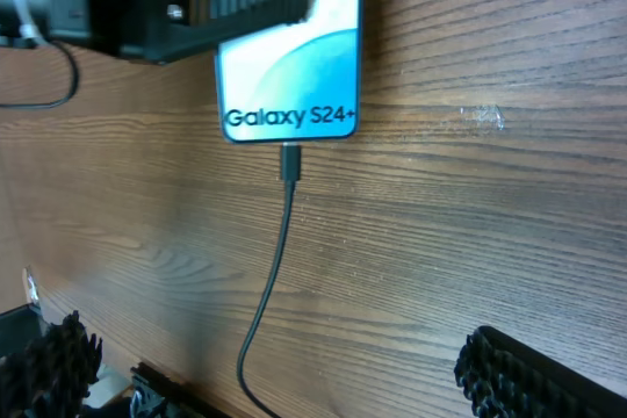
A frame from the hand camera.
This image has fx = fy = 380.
<question>Forward gap along the approach axis between gripper tips and the phone at <289, 65>? Give it in mm. Return JSON.</question>
<answer>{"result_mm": 133}</answer>
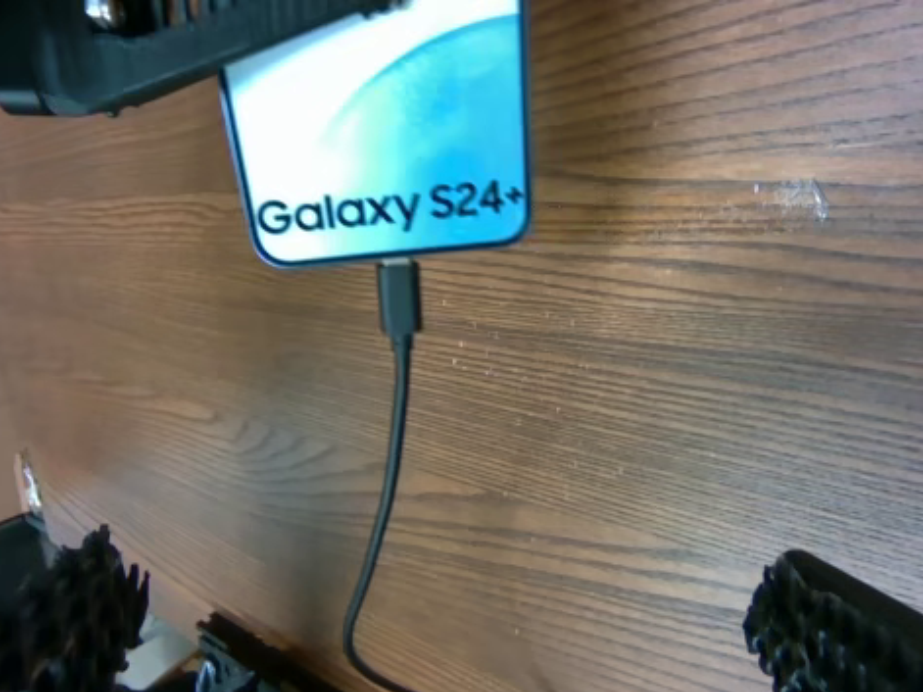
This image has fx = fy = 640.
<question>Forward gap along the approach axis between gripper tips and the phone at <379, 106>? Give it in mm. Return JSON.</question>
<answer>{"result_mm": 91}</answer>
